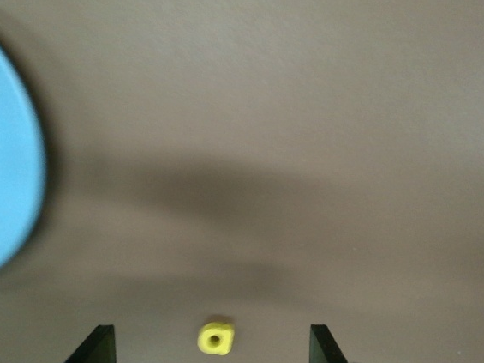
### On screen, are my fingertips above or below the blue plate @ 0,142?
below

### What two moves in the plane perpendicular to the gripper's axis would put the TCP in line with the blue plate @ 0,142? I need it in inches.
left: 5.4, then up: 3.9

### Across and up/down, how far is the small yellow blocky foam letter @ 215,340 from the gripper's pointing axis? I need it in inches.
left: 0.2, then down: 2.2

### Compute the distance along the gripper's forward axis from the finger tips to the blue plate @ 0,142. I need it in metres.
0.053

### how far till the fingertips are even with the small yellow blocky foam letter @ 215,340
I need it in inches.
3.9

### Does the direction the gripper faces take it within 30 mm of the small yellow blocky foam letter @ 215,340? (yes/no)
no

